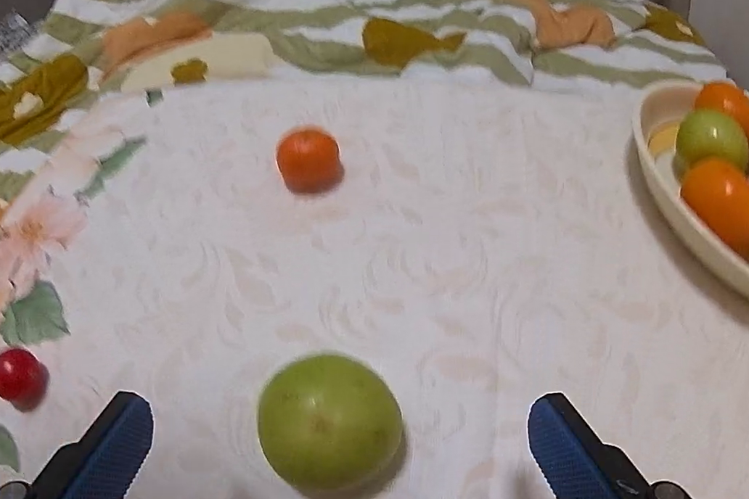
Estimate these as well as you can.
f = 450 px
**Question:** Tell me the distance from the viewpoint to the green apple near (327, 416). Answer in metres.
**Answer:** 0.138 metres

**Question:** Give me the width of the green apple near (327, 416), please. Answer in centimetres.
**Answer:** 5.0 centimetres

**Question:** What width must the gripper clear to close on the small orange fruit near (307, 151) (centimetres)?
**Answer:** 3.5 centimetres

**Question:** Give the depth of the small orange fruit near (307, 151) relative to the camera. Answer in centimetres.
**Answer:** 24.1 centimetres

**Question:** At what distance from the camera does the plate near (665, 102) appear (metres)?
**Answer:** 0.244 metres

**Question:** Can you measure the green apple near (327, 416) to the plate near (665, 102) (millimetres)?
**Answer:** 315 millimetres

